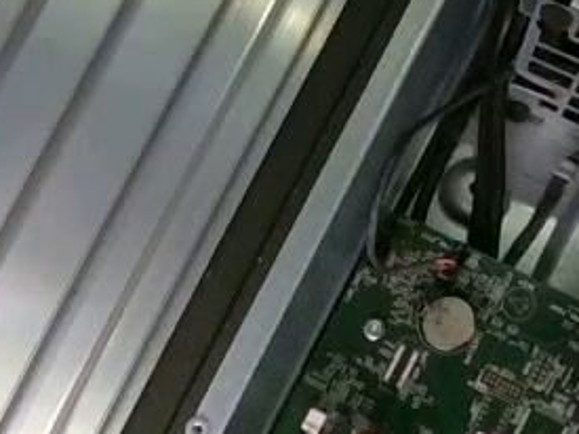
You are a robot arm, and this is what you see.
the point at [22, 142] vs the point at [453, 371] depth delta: 6.4 cm
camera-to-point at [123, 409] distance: 34.8 cm
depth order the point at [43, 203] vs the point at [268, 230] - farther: the point at [43, 203]
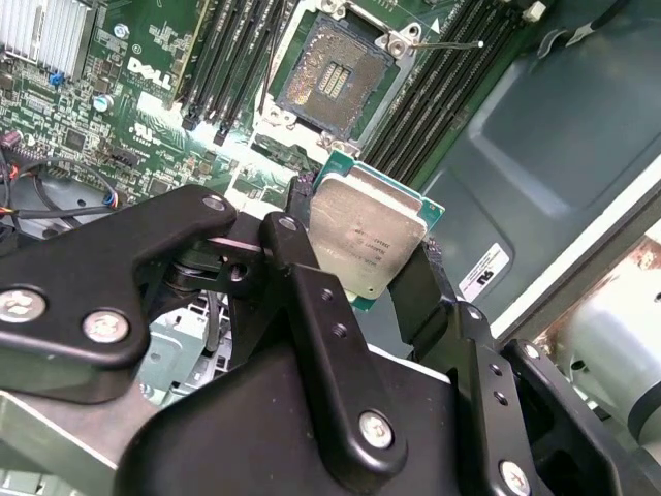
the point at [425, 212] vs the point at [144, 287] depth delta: 6.4 cm
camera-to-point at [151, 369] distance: 26.3 cm
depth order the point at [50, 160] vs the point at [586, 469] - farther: the point at [50, 160]
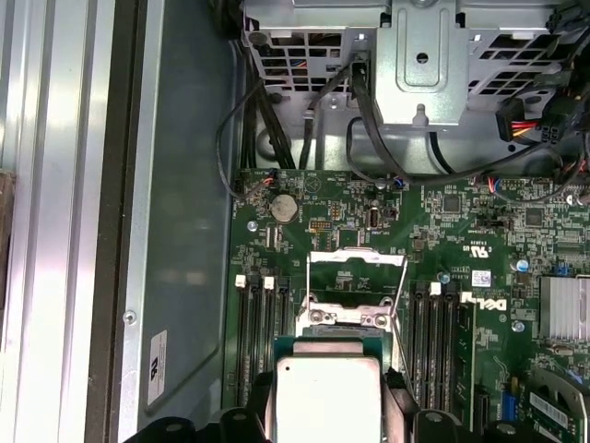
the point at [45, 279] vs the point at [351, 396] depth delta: 16.7 cm
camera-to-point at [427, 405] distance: 25.8 cm
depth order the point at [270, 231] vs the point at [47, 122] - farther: the point at [47, 122]
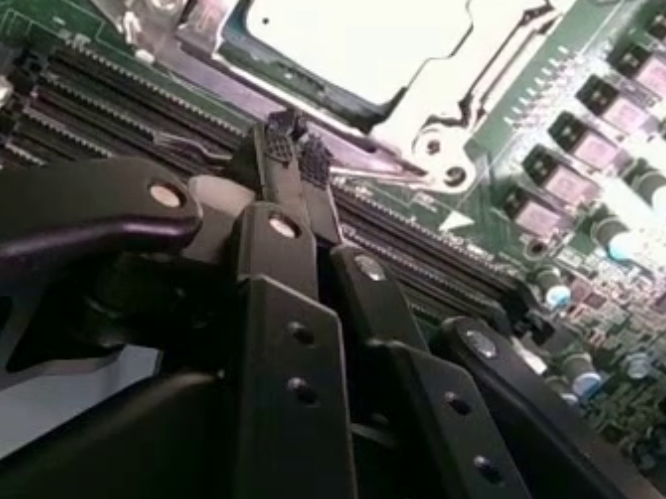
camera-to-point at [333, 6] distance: 16.3 cm
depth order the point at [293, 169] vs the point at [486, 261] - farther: the point at [486, 261]
